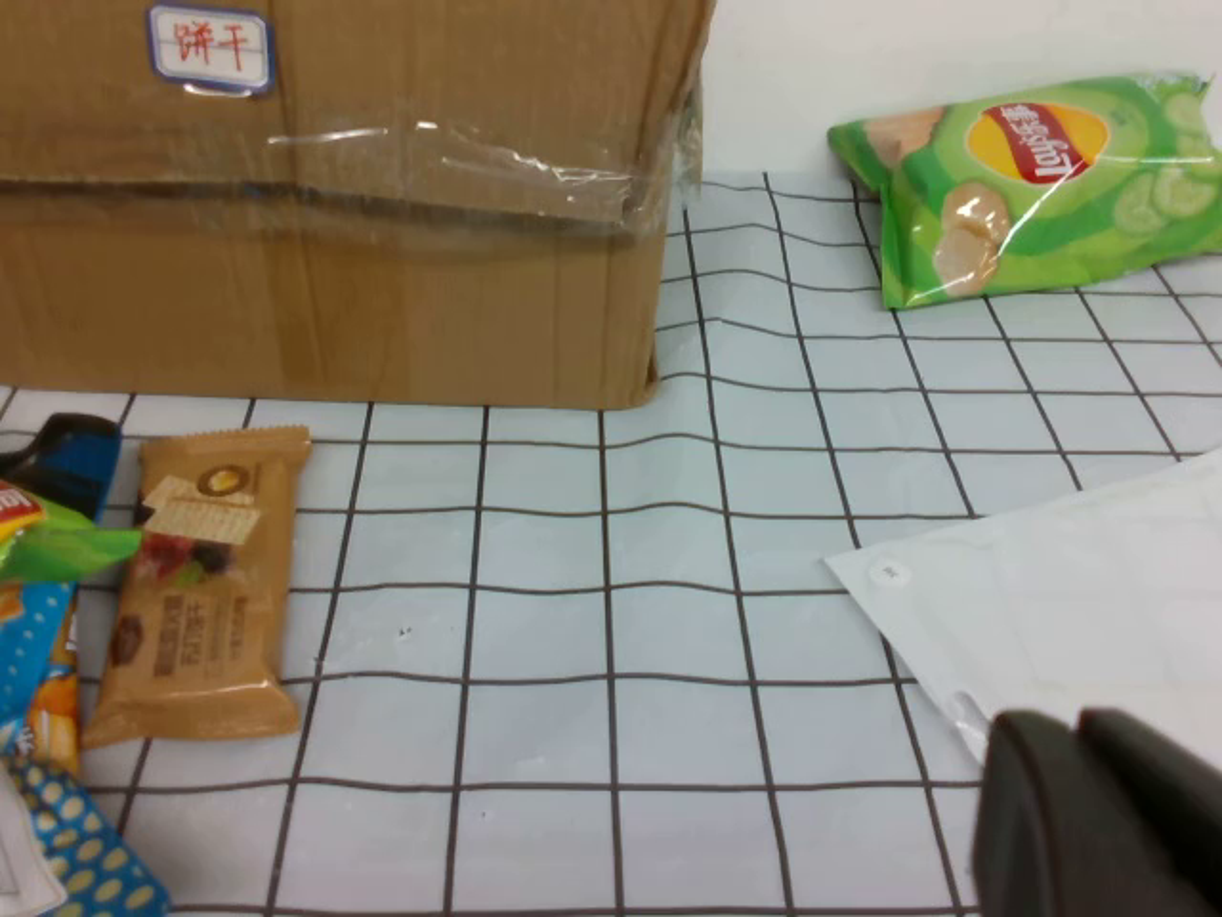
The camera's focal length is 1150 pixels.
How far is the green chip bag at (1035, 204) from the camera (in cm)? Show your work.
Real size: about 9.7 cm
Endpoints: (1015, 94), (1051, 288)
Size in pixels = sqrt((1051 - 1015)^2 + (288 - 94)^2) = 197 px
Depth = focal length * real size / size in pixels = 1150 * 9.7 / 197 = 56.6 cm
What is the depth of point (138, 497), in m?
0.414
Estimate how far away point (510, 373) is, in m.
0.468
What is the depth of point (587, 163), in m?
0.394
